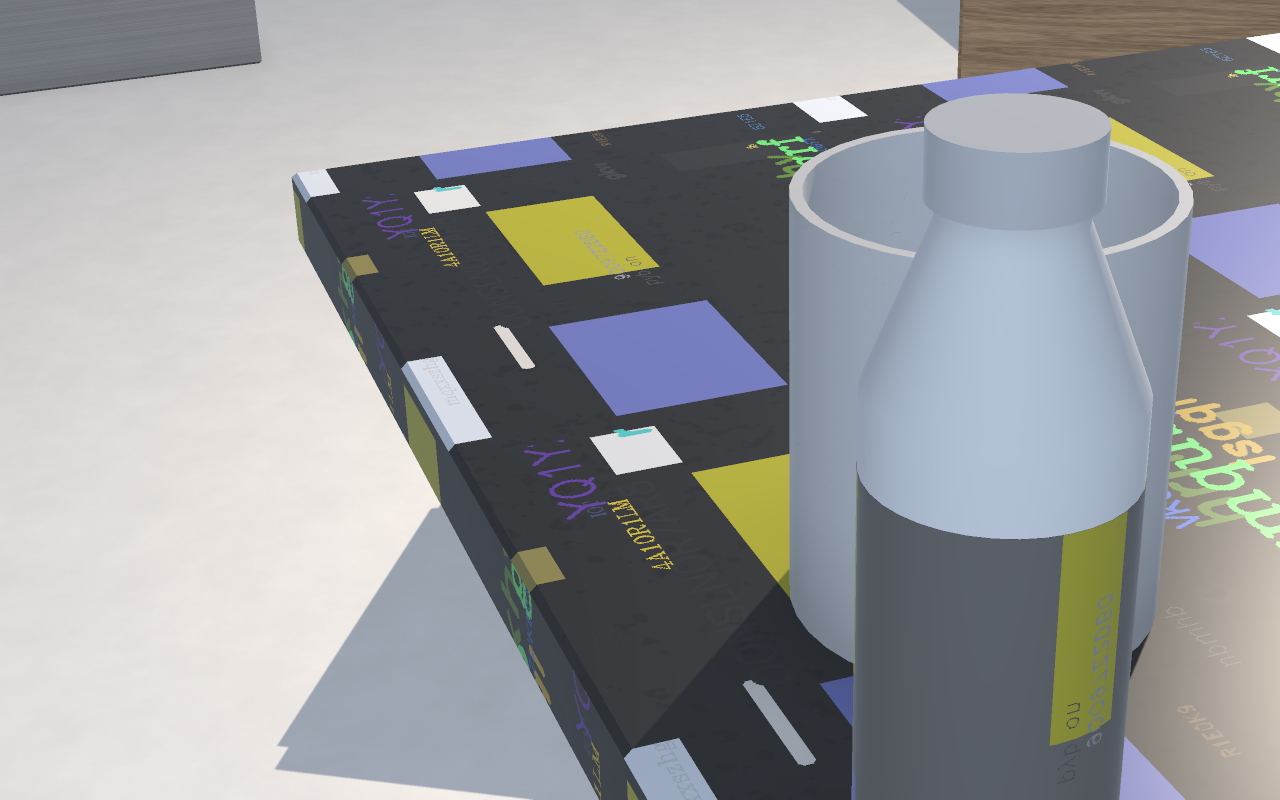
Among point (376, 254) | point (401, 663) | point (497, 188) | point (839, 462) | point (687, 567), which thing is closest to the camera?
point (839, 462)

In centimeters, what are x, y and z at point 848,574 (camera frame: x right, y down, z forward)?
(4.7, 4.0, 46.9)

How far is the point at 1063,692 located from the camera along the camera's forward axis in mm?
357

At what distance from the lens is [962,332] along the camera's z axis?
1.101 feet

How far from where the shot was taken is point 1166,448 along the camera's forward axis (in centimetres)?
46.5

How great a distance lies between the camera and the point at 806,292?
45.4 centimetres

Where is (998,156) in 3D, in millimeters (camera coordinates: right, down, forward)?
(56, -38, 324)

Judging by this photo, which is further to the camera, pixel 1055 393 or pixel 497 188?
pixel 497 188

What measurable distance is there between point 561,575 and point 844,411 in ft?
0.330

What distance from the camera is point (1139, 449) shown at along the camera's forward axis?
0.347m

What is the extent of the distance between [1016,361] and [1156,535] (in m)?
0.156

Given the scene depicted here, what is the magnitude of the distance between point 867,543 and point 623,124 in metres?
2.591

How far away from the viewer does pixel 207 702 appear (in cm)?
166.1

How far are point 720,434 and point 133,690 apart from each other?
3.937 ft

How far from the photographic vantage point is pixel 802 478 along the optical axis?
47.7 cm

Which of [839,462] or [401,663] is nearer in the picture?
[839,462]

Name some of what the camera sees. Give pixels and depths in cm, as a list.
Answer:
- bottle (1000, 475): 33.7 cm

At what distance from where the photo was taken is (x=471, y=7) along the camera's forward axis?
3495mm
